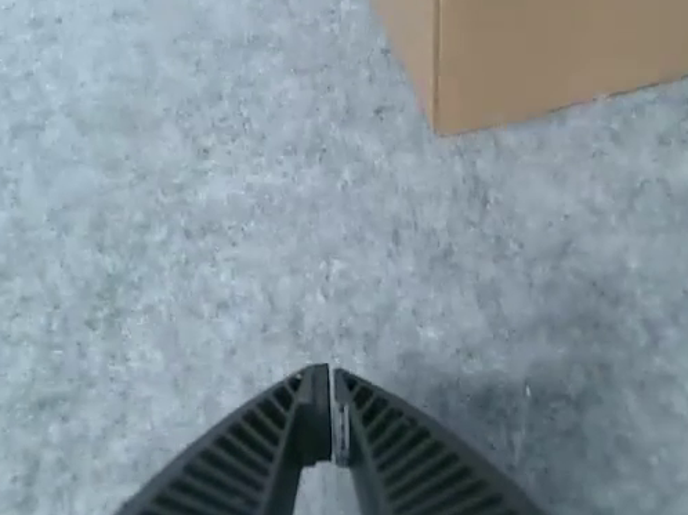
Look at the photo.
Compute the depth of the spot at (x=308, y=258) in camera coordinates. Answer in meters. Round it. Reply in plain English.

The distance between the lens and the spot at (x=308, y=258) is 0.22 meters.

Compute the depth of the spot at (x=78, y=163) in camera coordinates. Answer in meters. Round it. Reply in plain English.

The distance between the lens and the spot at (x=78, y=163) is 0.25 meters.

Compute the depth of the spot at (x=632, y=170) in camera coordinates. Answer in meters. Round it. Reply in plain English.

The distance between the lens and the spot at (x=632, y=170) is 0.22 meters.

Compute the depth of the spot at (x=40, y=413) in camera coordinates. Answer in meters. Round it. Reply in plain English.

The distance between the lens and the spot at (x=40, y=413) is 0.20 meters.

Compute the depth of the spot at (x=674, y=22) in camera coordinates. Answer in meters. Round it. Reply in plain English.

The distance between the lens and the spot at (x=674, y=22) is 0.22 meters.

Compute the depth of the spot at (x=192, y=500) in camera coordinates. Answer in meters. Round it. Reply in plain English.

The distance between the lens and the spot at (x=192, y=500) is 0.09 meters.

